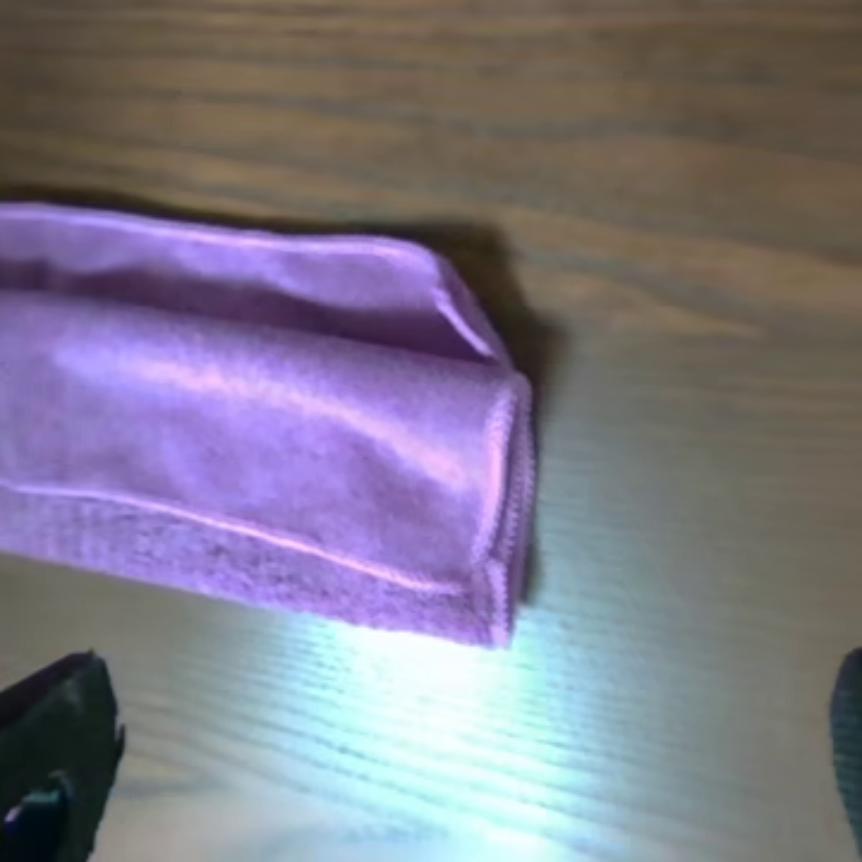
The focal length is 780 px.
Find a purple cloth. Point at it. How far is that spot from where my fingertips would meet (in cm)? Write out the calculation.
Where the fingertips would meet: at (460, 713), depth ≈ 9.5 cm
Purple cloth: at (190, 408), depth ≈ 25.5 cm
Forward = object depth - fingertip depth = 25.5 - 9.5 = 16.0 cm
Right of the fingertips ≈ -8.9 cm
Down from the fingertips ≈ -4.1 cm
Total distance = √(forward² + right² + down²) = √(16.0² + (-8.9)² + (-4.1)²) = 18.8 cm
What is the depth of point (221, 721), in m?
0.284
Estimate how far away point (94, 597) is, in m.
0.288
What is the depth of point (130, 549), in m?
0.275
